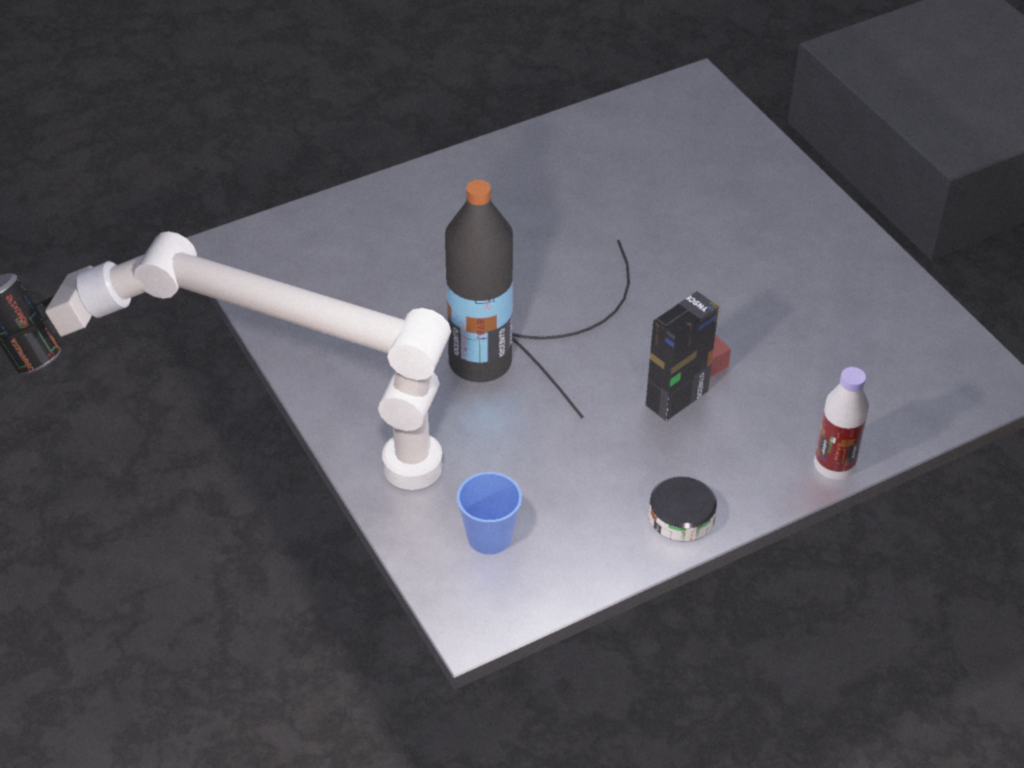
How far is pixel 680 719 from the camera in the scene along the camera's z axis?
2846mm

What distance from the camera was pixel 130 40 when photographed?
407.1 cm

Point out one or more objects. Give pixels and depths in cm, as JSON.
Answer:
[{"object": "bottle", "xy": [842, 426], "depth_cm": 224.0}]

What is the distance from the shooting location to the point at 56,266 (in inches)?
140.00

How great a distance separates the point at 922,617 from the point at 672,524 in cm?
93.3

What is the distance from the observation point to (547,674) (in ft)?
9.52

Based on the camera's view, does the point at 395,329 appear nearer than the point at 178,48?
Yes

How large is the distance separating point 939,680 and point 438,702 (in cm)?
81.7

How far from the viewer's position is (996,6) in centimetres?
381.3

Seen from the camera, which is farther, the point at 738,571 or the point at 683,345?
the point at 738,571

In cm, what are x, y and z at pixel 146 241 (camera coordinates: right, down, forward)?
(-74.2, -28.9, 360.8)

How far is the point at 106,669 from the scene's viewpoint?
9.527ft

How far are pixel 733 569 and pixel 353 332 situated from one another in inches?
44.41

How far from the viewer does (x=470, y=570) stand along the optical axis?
7.249 feet

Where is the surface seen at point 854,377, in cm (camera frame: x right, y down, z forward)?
(42.6, -0.8, 220.8)

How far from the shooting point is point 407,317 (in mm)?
2148

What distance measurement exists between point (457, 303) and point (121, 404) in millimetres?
1180
